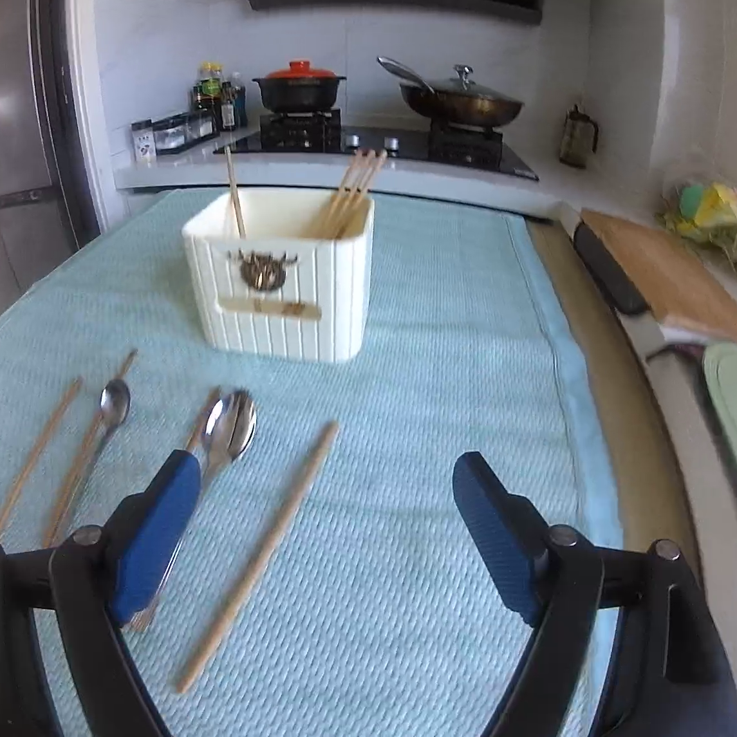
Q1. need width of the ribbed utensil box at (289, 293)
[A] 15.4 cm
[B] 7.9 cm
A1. [A] 15.4 cm

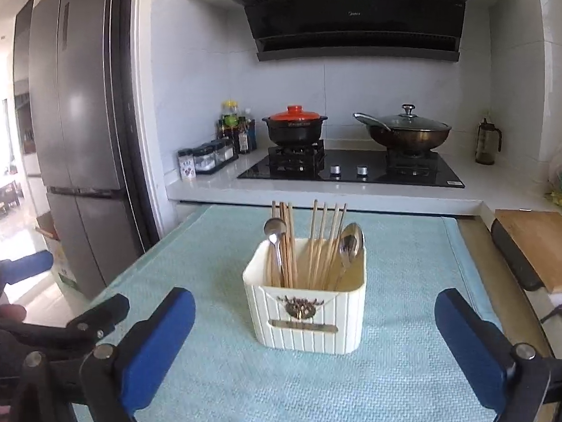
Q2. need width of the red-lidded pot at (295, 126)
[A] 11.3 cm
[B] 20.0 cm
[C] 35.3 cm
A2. [B] 20.0 cm

